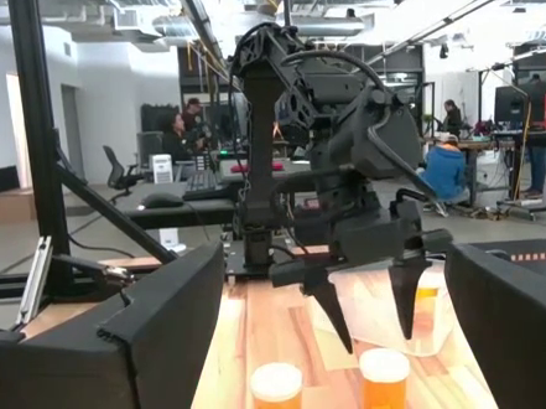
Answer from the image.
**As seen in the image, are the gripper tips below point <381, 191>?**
yes

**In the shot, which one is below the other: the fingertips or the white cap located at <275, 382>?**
the white cap located at <275, 382>

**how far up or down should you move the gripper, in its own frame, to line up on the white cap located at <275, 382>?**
down 227 mm

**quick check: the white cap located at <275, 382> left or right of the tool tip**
left

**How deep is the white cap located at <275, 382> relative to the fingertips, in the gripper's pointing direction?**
approximately 172 mm

